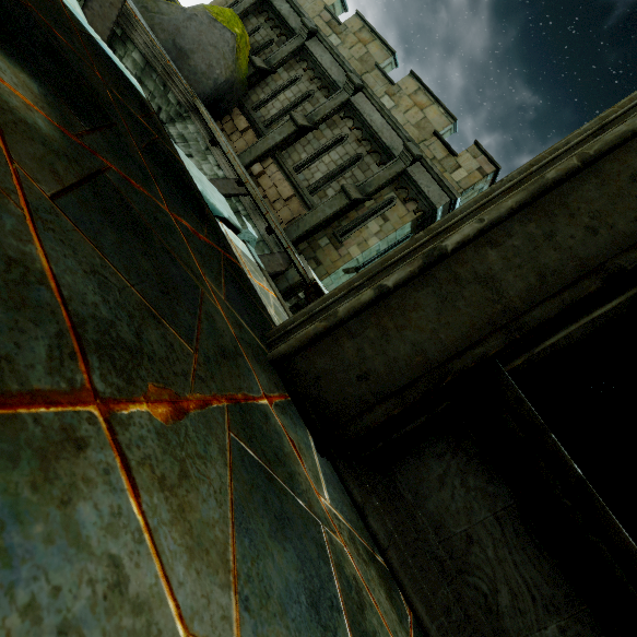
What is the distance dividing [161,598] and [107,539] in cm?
13

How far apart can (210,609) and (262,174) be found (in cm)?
1320

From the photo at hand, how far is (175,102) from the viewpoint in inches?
440

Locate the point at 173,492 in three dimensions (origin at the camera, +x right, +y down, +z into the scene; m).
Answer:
(-0.30, 0.36, 0.73)

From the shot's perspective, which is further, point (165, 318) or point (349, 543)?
point (349, 543)

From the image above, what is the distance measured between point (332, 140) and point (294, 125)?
1.41 meters

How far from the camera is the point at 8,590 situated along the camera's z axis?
0.42 metres

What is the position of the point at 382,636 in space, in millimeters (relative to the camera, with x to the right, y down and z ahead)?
(222, 1091, 1170)

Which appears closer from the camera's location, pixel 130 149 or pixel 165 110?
pixel 130 149

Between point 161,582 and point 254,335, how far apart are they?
4.43 ft

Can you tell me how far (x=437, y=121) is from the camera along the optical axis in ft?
37.5

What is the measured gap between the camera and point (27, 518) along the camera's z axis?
477 mm

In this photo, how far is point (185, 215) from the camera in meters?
2.08

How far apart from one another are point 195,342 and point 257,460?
45 centimetres

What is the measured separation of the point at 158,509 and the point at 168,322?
24.1 inches

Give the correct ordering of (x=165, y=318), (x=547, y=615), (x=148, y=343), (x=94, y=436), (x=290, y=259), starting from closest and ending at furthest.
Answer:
1. (x=94, y=436)
2. (x=148, y=343)
3. (x=165, y=318)
4. (x=547, y=615)
5. (x=290, y=259)

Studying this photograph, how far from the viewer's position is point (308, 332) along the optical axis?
183 cm

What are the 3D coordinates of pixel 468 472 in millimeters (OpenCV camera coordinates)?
(753, 774, 1717)

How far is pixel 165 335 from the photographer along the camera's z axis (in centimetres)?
108

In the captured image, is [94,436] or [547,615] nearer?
[94,436]

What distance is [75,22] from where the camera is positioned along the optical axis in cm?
249

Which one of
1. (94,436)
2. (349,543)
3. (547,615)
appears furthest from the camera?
(547,615)

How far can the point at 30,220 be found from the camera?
2.78 ft
